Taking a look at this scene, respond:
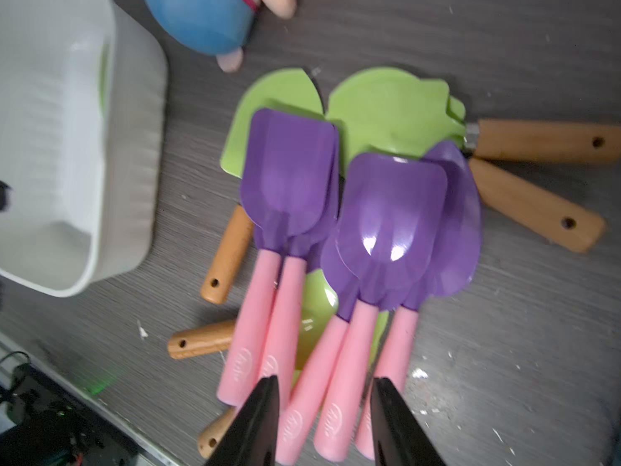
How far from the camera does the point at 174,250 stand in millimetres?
296

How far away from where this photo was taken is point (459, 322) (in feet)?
0.667

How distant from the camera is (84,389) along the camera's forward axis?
354 millimetres

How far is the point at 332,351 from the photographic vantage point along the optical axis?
0.676 feet

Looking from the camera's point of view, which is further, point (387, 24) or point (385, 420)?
point (387, 24)

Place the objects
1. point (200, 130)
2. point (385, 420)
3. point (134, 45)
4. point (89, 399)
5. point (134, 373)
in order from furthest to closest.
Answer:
1. point (89, 399)
2. point (134, 373)
3. point (200, 130)
4. point (134, 45)
5. point (385, 420)

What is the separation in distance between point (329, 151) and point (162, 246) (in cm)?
20.2

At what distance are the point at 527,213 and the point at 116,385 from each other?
0.425 meters

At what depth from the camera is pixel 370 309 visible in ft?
0.663

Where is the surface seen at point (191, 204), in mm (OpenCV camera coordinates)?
(-115, -27, 286)

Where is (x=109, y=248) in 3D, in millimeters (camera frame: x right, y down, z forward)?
(-165, 12, 246)

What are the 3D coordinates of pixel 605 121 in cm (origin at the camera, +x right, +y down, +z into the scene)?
(19.0, -6.7, 16.6)

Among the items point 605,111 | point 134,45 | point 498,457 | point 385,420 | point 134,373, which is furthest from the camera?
point 134,373

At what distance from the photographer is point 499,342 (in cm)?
19.4

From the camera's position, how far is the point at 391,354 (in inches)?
7.81

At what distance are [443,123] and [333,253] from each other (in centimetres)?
11.6

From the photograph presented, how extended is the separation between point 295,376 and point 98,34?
37.5 cm

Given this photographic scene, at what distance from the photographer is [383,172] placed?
191mm

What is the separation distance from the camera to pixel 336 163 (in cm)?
20.7

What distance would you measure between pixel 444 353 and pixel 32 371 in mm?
477

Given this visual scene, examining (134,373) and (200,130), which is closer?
(200,130)

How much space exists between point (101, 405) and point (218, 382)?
168mm

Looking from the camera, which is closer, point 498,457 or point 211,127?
point 498,457
